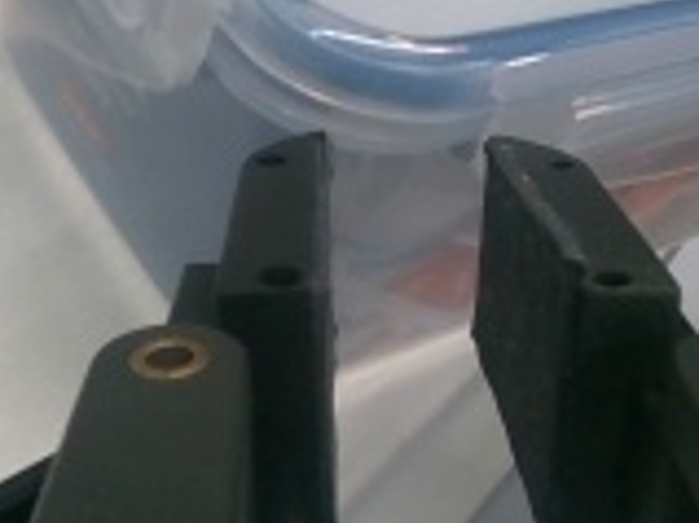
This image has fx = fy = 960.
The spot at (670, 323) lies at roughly 3.4 inches from the camera.
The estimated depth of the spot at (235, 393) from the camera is 2.9 inches.
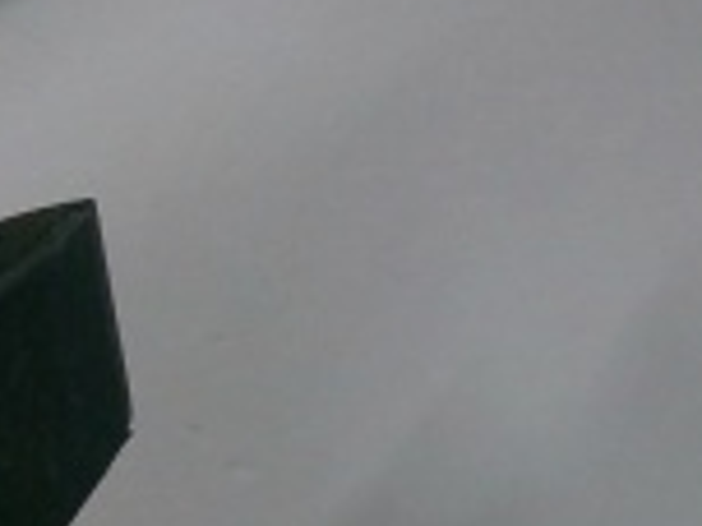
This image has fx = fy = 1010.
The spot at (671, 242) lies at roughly 6.4 inches from the camera.
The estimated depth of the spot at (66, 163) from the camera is 7.2 inches.
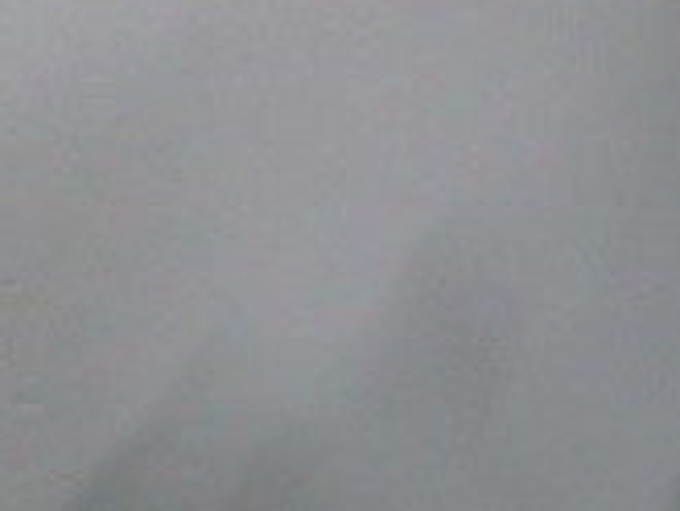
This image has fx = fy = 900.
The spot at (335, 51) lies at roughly 7.2 inches from the camera.
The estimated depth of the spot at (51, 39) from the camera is 7.0 inches.
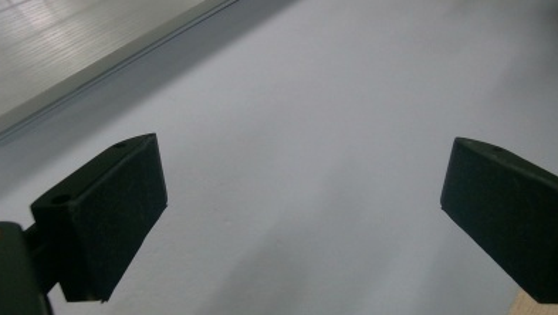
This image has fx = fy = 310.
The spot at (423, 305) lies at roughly 5.2 inches from the camera.
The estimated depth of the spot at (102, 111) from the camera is 7.9 inches.
